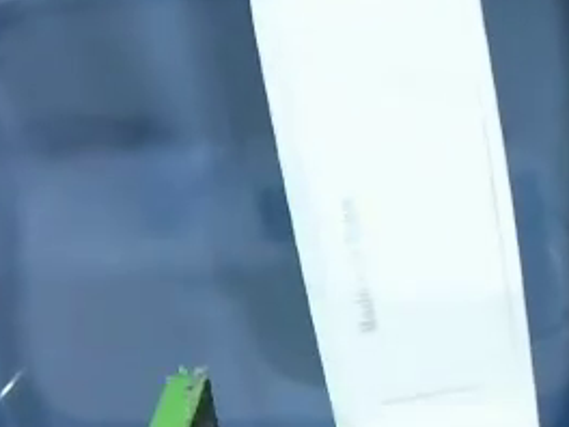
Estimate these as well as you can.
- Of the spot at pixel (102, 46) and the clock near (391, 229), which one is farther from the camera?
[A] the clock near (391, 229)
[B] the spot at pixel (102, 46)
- B
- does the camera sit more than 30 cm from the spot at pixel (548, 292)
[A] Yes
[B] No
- B
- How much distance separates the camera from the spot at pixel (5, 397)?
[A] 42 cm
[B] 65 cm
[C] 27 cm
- C
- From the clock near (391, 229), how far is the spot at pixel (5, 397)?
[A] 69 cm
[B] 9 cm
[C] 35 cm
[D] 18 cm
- D
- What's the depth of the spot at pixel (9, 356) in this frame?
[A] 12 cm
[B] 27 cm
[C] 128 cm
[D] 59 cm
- B
